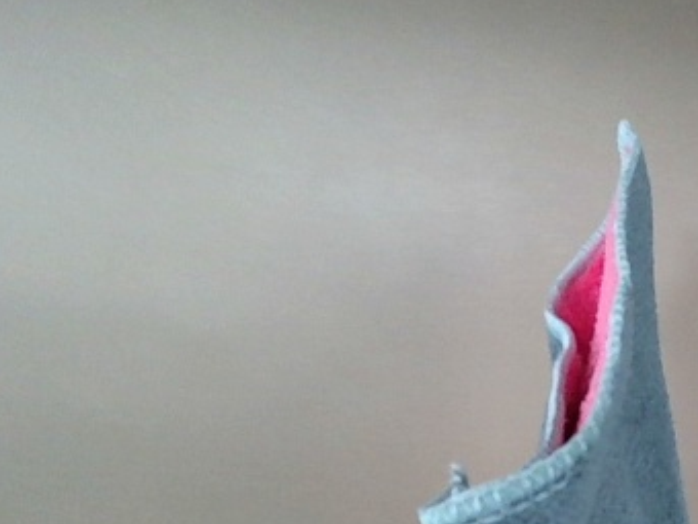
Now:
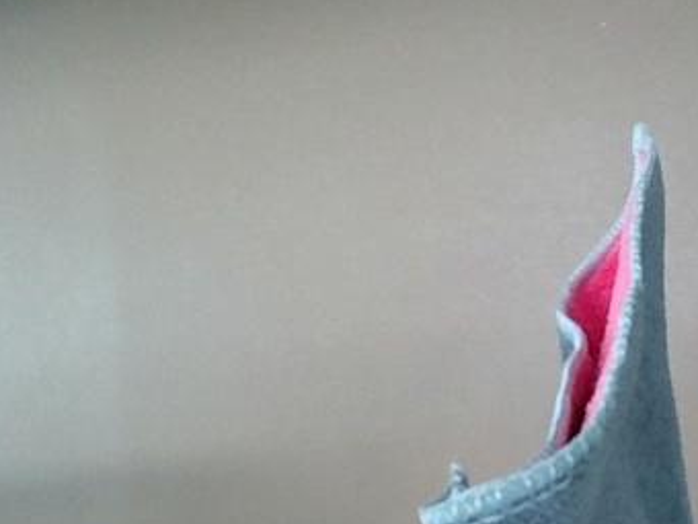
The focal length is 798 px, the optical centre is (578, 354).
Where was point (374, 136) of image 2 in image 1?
out of view
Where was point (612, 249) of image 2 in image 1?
moved
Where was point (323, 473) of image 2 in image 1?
out of view
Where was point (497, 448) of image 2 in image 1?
out of view
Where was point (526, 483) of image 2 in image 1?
moved
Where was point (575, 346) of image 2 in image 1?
moved
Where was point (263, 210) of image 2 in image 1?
out of view
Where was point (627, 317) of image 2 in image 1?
moved
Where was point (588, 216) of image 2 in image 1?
[52, 271]
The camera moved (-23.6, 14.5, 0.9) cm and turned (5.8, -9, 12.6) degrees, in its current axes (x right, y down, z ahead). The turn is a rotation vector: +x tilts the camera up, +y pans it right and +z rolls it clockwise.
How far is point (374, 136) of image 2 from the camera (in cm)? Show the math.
Same point in image 1: out of view, so can't triangulate
Estimated depth ≈ 53.0 cm
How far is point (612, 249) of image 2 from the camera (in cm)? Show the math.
Same point in image 1: it moved, so can't triangulate
Estimated depth ≈ 18.7 cm
